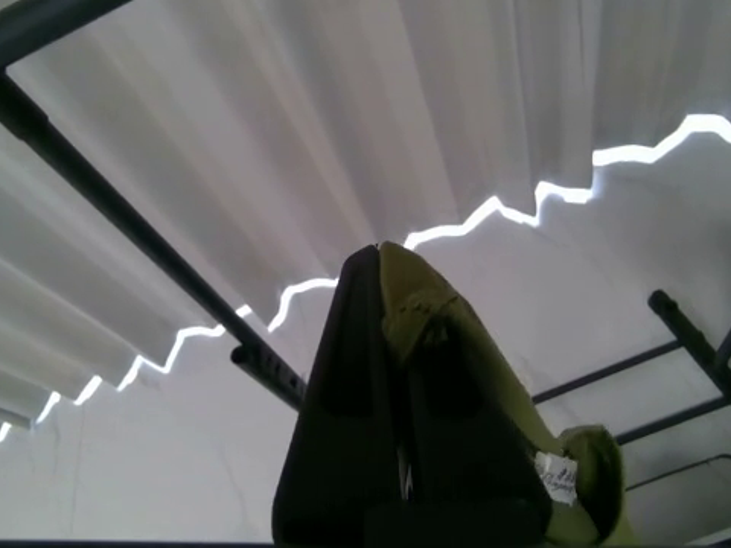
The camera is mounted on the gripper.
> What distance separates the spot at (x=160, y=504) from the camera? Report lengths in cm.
130.4 cm
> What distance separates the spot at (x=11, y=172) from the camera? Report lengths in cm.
97.3 cm
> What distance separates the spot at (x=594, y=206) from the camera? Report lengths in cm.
140.6 cm
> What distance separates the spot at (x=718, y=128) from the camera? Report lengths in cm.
141.9 cm
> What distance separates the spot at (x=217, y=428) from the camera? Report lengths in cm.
137.9 cm
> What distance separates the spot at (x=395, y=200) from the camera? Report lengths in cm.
135.6 cm
